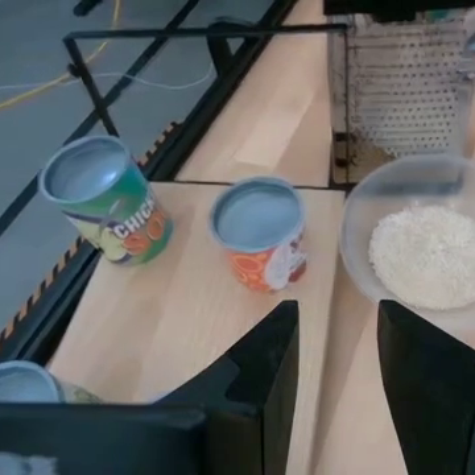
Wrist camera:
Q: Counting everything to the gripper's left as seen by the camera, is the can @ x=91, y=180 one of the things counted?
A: yes
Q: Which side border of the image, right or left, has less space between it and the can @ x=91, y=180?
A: left
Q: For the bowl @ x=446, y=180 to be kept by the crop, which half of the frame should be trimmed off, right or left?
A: left
